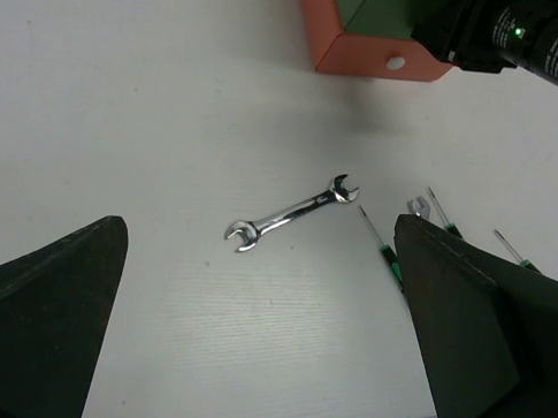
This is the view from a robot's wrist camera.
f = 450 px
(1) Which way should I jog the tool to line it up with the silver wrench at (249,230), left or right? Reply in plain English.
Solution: To grasp the silver wrench at (249,230), the jaws have to slide left.
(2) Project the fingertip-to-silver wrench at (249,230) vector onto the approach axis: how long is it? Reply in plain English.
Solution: The fingertips would draw even with the silver wrench at (249,230) after a forward move of 5.7 inches.
